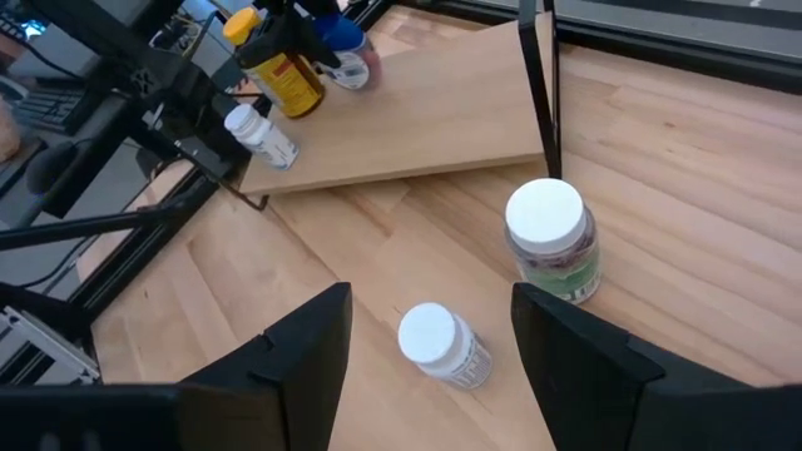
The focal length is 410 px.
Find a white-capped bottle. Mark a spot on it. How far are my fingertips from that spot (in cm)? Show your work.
Where the fingertips would meet: pixel (437, 297), depth: about 10.9 cm
White-capped bottle: pixel (257, 133), depth: about 48.2 cm
Ahead = object depth - fingertip depth = 48.2 - 10.9 = 37.3 cm
Right of the fingertips: about -17.7 cm
Down from the fingertips: about -13.1 cm
Total distance = sqrt(ahead^2 + right^2 + down^2) = sqrt(37.3^2 + (-17.7)^2 + (-13.1)^2) = 43.3 cm
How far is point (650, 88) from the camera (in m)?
0.408
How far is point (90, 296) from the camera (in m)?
0.641
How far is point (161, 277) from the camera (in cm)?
61.6
